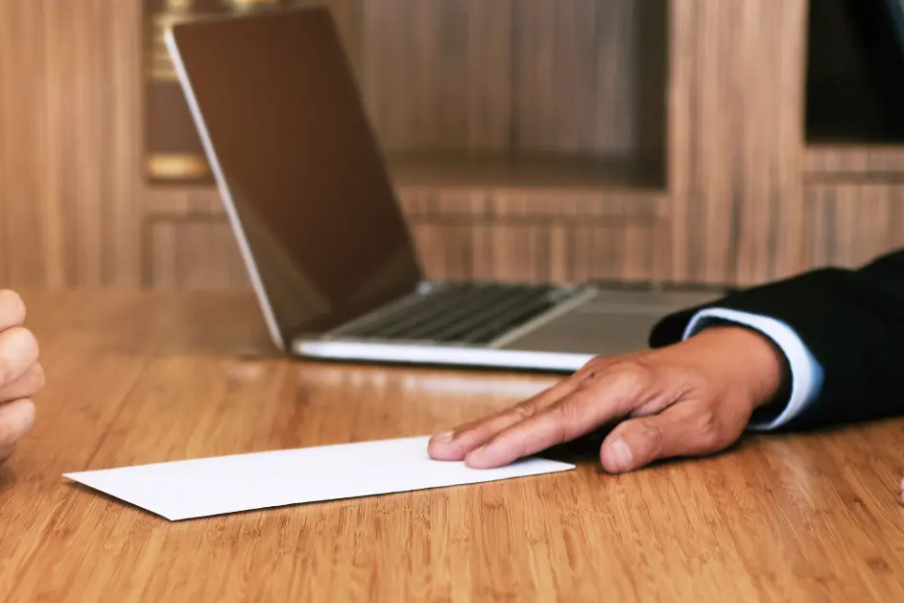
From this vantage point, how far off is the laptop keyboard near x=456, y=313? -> 1.43 m
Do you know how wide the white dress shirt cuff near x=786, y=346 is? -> 0.07 m
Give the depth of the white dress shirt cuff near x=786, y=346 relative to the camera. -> 1.13 m
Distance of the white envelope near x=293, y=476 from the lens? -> 1.02 m
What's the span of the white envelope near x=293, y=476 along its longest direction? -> 0.24 m
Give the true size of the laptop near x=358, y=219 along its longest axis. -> 0.35 m
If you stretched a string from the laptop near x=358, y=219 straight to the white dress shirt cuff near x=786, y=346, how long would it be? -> 0.45 m
